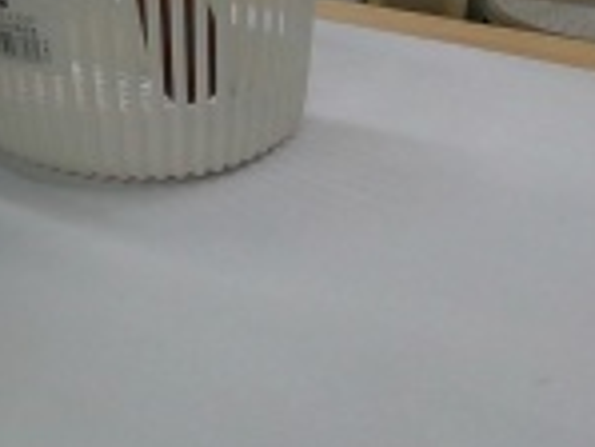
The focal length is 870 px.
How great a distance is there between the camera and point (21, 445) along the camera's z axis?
20.5cm

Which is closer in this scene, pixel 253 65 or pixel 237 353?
pixel 237 353

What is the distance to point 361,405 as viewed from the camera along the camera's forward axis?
22.4 centimetres

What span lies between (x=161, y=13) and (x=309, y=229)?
8.6cm

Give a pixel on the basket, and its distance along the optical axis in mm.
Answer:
(129, 33), 277 mm

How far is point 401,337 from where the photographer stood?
0.808 feet

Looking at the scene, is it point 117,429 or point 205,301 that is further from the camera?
point 205,301

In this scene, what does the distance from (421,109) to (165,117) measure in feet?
0.41

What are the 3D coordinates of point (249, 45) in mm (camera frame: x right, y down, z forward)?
(-17, -62, 298)

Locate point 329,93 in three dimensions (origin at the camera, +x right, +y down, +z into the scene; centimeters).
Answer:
(1.3, -5.8, 38.7)

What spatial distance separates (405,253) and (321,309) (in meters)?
0.04

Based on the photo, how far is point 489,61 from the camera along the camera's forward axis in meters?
0.42

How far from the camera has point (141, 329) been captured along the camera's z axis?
245 millimetres

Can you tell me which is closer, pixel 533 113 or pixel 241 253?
pixel 241 253

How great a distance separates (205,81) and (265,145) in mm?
42

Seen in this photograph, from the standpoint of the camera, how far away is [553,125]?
365 mm

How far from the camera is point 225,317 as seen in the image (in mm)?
251

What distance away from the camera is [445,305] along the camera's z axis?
26.0cm
